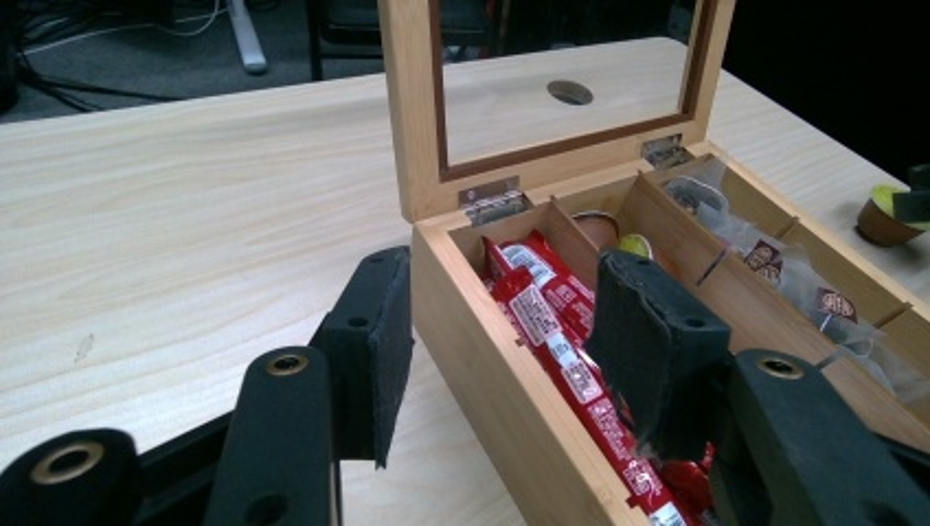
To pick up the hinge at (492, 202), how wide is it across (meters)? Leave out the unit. 0.019
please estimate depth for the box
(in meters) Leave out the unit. 0.283
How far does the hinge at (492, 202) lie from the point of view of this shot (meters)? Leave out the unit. 0.253
